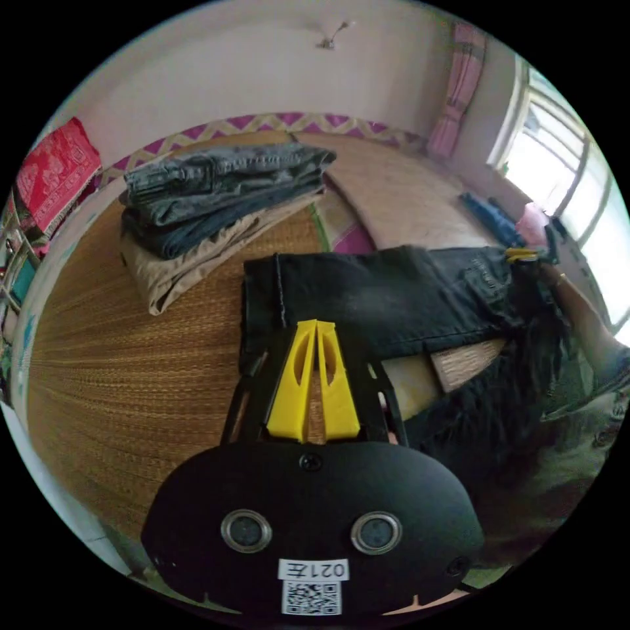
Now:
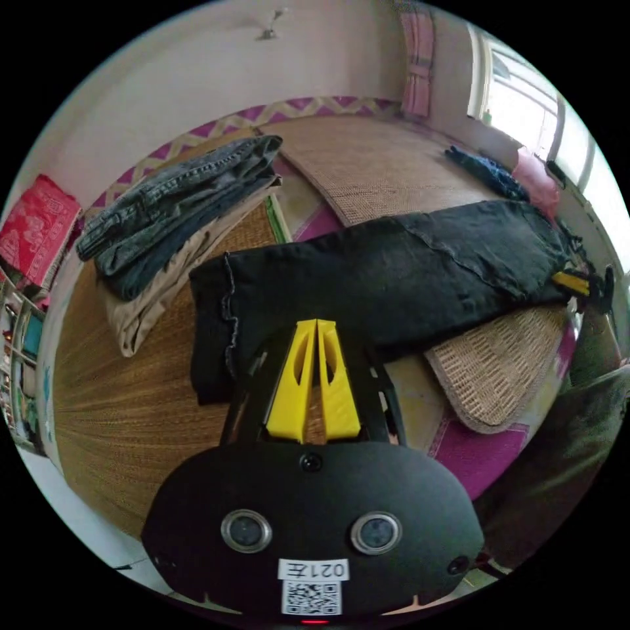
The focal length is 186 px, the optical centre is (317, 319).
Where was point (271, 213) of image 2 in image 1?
[316, 219]
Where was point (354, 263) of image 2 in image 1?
[385, 277]
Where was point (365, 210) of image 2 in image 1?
[393, 236]
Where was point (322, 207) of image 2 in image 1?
[356, 224]
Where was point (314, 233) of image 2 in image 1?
[348, 247]
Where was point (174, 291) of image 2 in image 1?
[215, 263]
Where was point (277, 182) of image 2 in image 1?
[321, 192]
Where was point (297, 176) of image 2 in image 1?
[333, 190]
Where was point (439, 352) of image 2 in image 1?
[442, 358]
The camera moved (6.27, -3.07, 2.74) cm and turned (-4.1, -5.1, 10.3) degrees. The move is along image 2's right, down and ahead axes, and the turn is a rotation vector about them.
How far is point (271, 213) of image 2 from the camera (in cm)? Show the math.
Match in image 1: (316, 219)
Lens distortion: too large to triangulate
Estimated depth ≈ 26.3 cm
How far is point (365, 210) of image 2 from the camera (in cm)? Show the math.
Match in image 1: (393, 236)
Lens distortion: too large to triangulate
Estimated depth ≈ 27.3 cm
